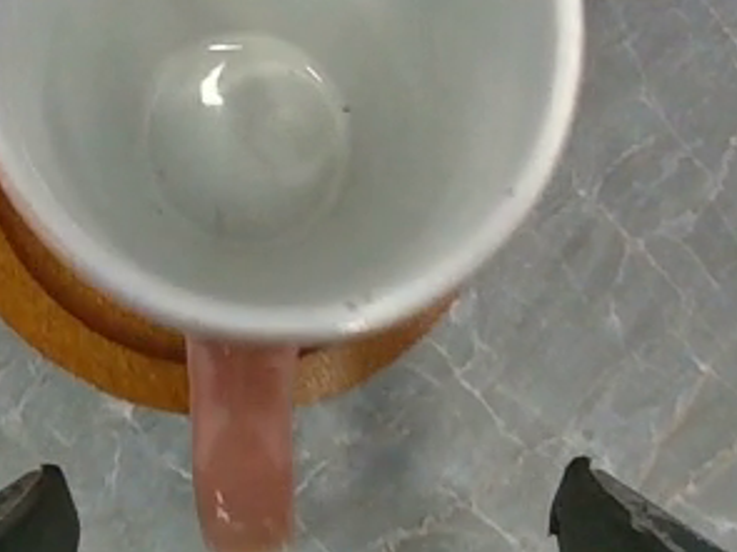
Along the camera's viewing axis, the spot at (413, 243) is 0.132 m out.
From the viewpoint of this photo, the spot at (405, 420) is 0.216 m away.
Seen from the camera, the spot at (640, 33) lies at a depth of 0.230 m.
